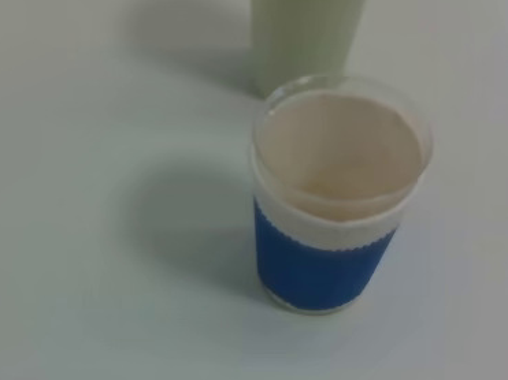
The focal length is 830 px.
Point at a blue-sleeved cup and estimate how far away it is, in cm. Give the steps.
Pixel: (341, 144)
Edge pixels: (268, 291), (373, 81)
Apparent size = sqrt((373 - 268)**2 + (291 - 81)**2) = 235 px
True size ~ 11.1 cm
Distance = focal length * true size / apparent size = 830 * 11.1 / 235 = 39.2 cm
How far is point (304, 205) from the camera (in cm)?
33.7
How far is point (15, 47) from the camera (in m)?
0.533
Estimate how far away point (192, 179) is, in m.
0.467
